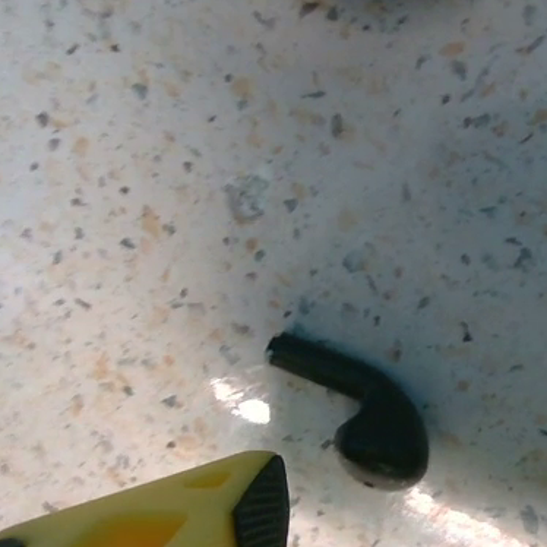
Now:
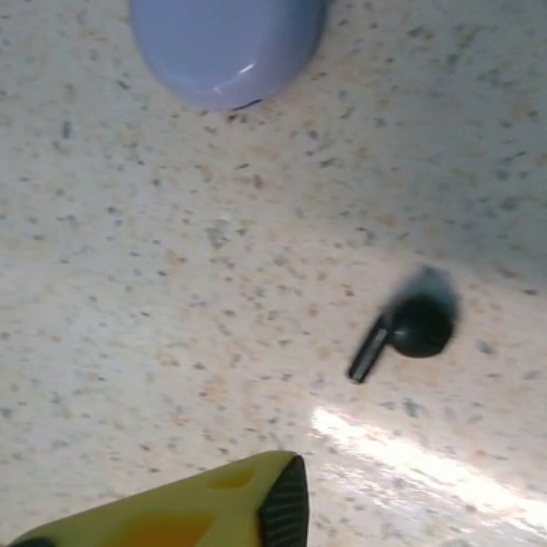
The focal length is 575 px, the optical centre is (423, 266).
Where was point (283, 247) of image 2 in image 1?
[361, 243]
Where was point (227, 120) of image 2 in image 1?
[300, 10]
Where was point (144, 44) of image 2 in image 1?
out of view
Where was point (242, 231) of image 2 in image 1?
[291, 203]
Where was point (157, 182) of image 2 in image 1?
[142, 88]
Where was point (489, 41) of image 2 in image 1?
out of view
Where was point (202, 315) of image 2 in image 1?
[191, 324]
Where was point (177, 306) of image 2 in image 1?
[147, 301]
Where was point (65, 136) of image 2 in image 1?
out of view
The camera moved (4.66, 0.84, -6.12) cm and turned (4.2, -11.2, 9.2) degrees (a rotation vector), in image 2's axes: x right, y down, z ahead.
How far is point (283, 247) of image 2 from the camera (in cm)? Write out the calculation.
Match in image 1: (361, 243)
Lens distortion: small
Without the rotation = (361, 243) rotated by (-4.2, 11.2, -9.2) degrees = (474, 286)
Parallax in x = 474 - 283 = 191 px
Pixels from centre = 474 - 423 = 51 px
Depth = (focal length × move right - pixels from centre × move ahead) / parallax = (575 × 4.66 - 51 × (-6.12)) / 191 = (2679.5 - (-312.12)) / 191 = 2991.62 / 191 = 15.7 cm
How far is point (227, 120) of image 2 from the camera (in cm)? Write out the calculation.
Match in image 1: (300, 10)
Lens distortion: small
Without the rotation = (300, 10) rotated by (-4.2, 11.2, -9.2) degrees = (382, 78)
Parallax in x = 382 - 227 = 155 px
Pixels from centre = 382 - 423 = -41 px
Depth = (focal length × move right - pixels from centre × move ahead) / parallax = (575 × 4.66 - (-41) × (-6.12)) / 155 = (2679.5 - 250.92) / 155 = 2428.58 / 155 = 15.7 cm
